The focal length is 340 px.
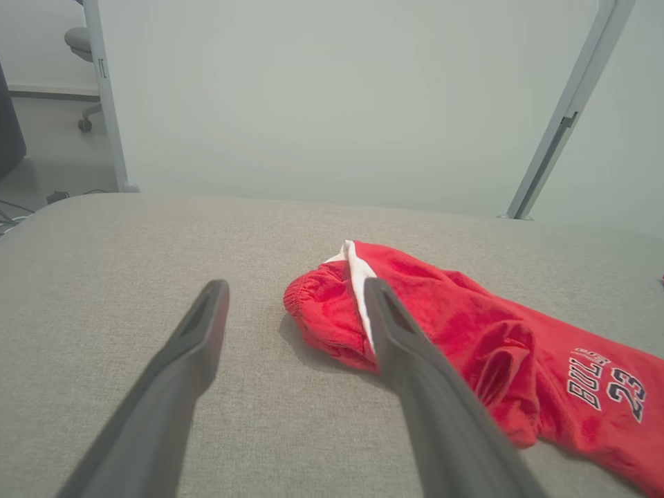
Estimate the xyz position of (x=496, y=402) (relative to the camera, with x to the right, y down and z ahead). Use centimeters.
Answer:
(10.4, 9.7, 21.7)

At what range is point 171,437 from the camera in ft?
0.19

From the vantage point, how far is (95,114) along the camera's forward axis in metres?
2.12

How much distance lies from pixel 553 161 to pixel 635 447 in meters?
0.78

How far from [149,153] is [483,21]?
0.76m

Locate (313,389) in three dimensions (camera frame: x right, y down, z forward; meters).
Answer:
(-0.014, 0.106, 0.249)

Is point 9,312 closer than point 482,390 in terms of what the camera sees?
No

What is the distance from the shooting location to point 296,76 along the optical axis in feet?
2.33

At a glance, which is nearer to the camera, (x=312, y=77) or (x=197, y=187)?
(x=312, y=77)

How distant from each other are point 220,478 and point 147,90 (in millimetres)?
763

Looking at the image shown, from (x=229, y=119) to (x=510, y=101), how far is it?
612mm

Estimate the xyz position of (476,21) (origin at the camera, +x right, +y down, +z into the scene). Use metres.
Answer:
(0.278, -0.439, 0.688)

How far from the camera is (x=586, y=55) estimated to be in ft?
2.43

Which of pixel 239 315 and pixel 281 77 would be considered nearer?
pixel 239 315

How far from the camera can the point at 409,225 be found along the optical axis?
49.1 centimetres

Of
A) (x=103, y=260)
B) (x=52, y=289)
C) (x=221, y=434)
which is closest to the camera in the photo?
(x=221, y=434)

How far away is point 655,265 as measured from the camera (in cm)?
50.7

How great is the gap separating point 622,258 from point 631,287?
88mm

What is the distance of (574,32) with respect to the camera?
713 mm

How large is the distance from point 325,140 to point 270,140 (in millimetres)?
126

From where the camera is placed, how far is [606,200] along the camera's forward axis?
0.94 metres

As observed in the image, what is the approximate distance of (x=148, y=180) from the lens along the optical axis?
0.81m

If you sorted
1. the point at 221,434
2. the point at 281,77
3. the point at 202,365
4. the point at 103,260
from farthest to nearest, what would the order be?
the point at 281,77 → the point at 103,260 → the point at 221,434 → the point at 202,365
